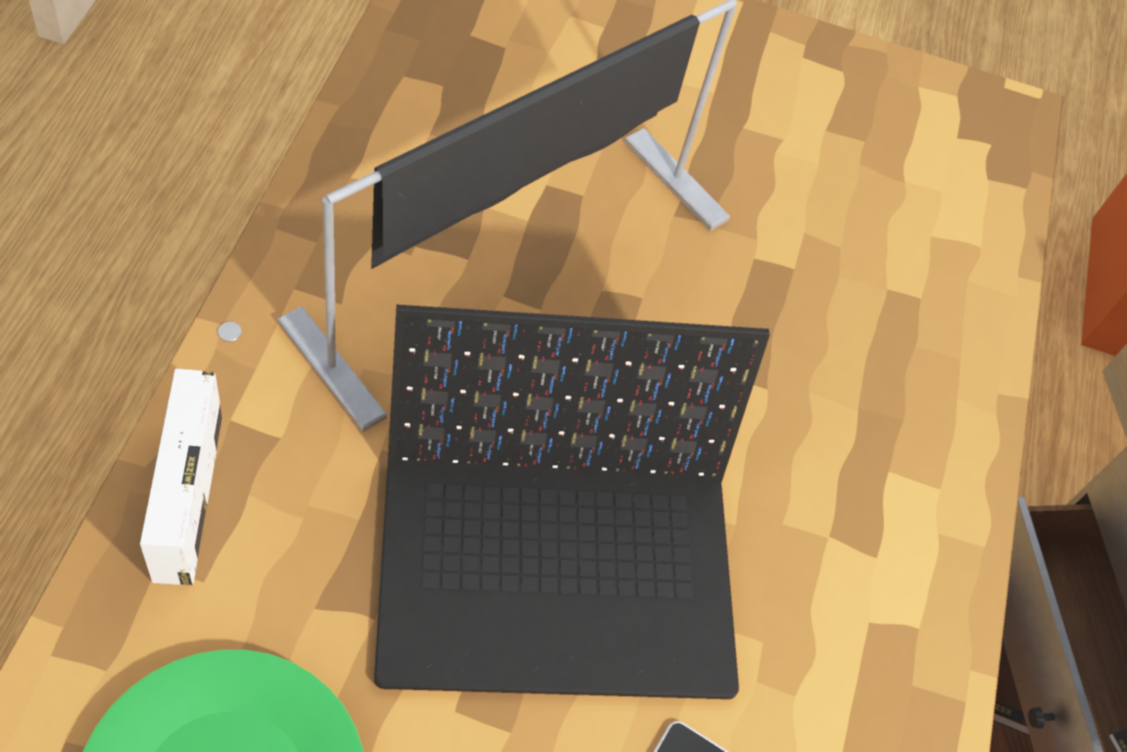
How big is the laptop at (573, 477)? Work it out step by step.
Actual size ≈ 35.1 cm
Endpoints: (560, 694), (583, 316)
Size in the image = √((583 - 560)² + (694 - 316)²) = 379 px
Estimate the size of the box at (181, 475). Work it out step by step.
Actual size ≈ 20.1 cm
Endpoints: (163, 583), (200, 370)
Size in the image = √((200 - 163)² + (583 - 370)²) = 216 px
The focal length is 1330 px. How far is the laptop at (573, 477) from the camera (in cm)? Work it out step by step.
Distance = focal length × actual size / size in the image = 1330 × 35.1 / 379 = 123.2 cm
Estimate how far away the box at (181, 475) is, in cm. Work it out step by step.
Distance = focal length × actual size / size in the image = 1330 × 20.1 / 216 = 123.8 cm
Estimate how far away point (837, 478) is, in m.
1.402
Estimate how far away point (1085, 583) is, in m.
1.901
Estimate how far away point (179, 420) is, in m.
1.233
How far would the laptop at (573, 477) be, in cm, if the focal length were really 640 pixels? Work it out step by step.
Distance = focal length × actual size / size in the image = 640 × 35.1 / 379 = 59.3 cm
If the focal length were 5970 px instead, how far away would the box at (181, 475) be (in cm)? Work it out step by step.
Distance = focal length × actual size / size in the image = 5970 × 20.1 / 216 = 555.5 cm
